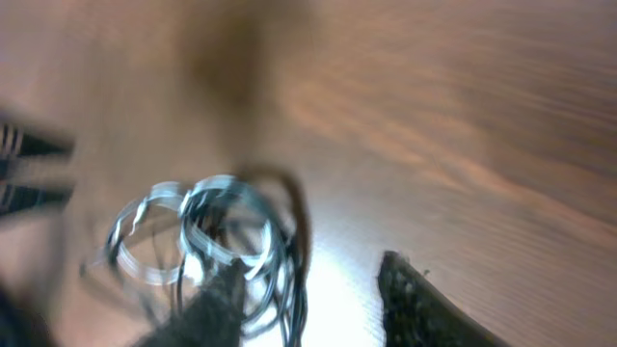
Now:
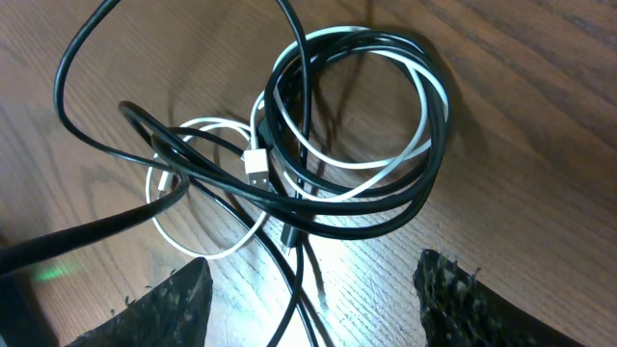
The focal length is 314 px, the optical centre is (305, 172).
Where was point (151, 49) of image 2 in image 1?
[126, 129]
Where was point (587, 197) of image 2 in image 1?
[368, 159]
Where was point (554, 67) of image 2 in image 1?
[340, 98]
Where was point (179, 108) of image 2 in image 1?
[148, 162]
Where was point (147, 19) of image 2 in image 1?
[121, 110]
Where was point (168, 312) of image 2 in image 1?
on the gripper
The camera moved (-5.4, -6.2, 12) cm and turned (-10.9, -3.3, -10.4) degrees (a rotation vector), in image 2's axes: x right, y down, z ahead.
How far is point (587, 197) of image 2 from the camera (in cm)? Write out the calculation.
Match in image 1: (368, 159)
Lens distortion: small
With the camera's turn undone = (368, 159) rotated by (10.9, 3.3, 10.4) degrees = (396, 112)
Parallax in x = 396 - 587 = -191 px
Pixels from centre = 396 - 305 = 91 px
Depth = (focal length * move right - pixels from centre * move ahead) / parallax = (314 * (-5.4) - 91 * 12) / (-191) = (-1695.6 - 1092) / (-191) = -2787.6 / (-191) = 14.6 cm
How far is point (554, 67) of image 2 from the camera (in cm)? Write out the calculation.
Match in image 1: (340, 98)
Lens distortion: small
With the camera's turn undone = (340, 98) rotated by (10.9, 3.3, 10.4) degrees = (381, 40)
Parallax in x = 381 - 554 = -173 px
Pixels from centre = 381 - 305 = 76 px
Depth = (focal length * move right - pixels from centre * move ahead) / parallax = (314 * (-5.4) - 76 * 12) / (-173) = (-1695.6 - 912) / (-173) = -2607.6 / (-173) = 15.1 cm
